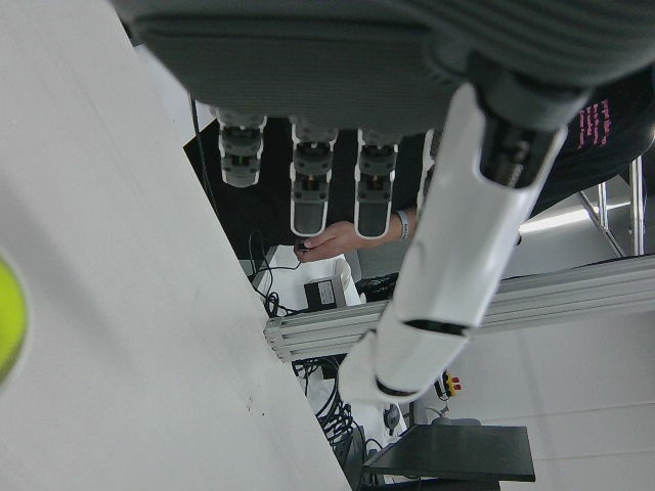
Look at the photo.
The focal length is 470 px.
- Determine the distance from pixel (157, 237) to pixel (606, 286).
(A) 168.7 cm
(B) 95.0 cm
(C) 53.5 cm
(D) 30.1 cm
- (C) 53.5 cm
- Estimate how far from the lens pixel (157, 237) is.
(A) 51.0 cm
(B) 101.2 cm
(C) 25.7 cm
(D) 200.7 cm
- (A) 51.0 cm
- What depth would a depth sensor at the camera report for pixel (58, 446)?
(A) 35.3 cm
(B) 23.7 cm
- (A) 35.3 cm
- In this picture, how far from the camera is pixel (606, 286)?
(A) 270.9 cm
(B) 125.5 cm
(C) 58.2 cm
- (C) 58.2 cm
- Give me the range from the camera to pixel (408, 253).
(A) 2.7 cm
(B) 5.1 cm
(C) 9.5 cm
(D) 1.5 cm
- (C) 9.5 cm
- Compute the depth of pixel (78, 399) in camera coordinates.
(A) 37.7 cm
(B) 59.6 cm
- (A) 37.7 cm
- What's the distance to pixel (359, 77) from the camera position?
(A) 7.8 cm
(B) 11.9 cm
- (A) 7.8 cm
